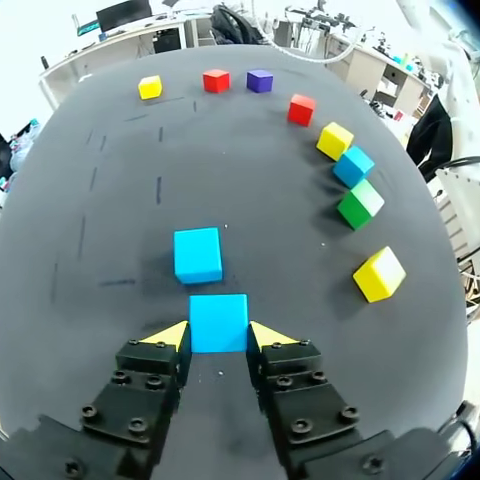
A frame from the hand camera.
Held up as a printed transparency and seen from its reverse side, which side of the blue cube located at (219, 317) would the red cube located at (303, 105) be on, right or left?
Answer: left
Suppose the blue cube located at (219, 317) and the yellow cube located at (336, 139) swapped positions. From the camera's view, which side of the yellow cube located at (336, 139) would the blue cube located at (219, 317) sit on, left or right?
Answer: right
